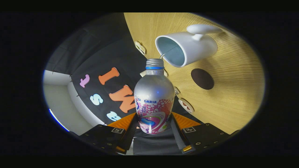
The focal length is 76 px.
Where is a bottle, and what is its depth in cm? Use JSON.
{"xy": [154, 102], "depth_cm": 9.4}
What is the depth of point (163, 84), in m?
0.097
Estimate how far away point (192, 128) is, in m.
0.066
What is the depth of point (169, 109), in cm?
11.0
